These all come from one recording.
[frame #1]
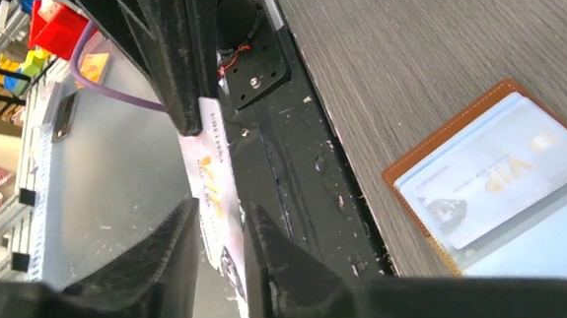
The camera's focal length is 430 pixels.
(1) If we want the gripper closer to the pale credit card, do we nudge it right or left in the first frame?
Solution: right
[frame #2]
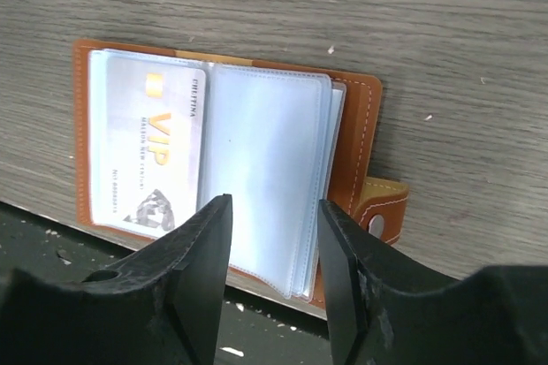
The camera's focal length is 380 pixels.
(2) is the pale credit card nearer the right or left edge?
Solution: left
